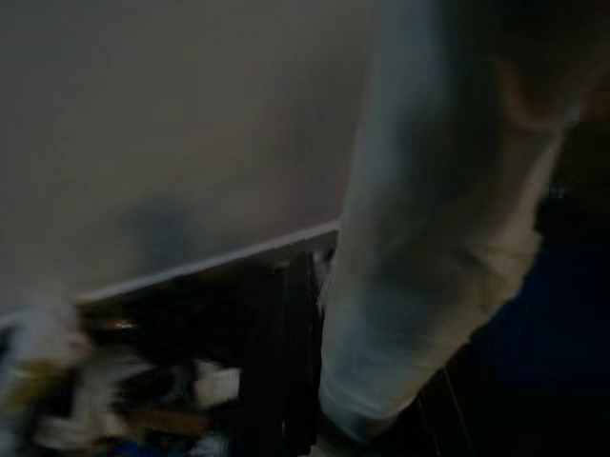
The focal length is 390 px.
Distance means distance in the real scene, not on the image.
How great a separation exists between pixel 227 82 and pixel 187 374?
1.441ft

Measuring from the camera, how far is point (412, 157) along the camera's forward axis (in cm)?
4.7

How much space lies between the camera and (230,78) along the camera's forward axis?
0.380 metres

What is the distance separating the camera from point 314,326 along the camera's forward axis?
2.76 inches

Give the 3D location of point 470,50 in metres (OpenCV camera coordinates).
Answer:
(0.016, -0.018, 0.037)

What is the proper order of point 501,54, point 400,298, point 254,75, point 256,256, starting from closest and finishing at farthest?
point 501,54 < point 400,298 < point 254,75 < point 256,256

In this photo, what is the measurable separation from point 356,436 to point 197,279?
2.037ft

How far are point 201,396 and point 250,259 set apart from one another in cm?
22.7

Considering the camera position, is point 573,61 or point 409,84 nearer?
point 409,84

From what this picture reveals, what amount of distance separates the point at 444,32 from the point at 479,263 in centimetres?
3.1

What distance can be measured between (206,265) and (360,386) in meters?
0.621

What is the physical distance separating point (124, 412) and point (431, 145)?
0.632 m

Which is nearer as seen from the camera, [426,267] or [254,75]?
[426,267]

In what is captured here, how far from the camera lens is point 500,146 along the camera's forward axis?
0.042 m

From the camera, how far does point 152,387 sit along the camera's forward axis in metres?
0.580

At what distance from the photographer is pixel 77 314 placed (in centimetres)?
60.7

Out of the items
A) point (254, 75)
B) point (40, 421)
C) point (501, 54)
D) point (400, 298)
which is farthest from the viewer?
point (40, 421)

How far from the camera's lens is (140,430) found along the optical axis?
21.51 inches

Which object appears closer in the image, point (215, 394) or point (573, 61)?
point (573, 61)

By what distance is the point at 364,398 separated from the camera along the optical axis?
5.9 centimetres

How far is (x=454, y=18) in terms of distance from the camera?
3.6cm

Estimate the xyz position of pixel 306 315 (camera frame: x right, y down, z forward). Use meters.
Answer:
(0.000, 0.015, 0.071)

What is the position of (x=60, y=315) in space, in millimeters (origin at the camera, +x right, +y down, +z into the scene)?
(-359, 124, 572)
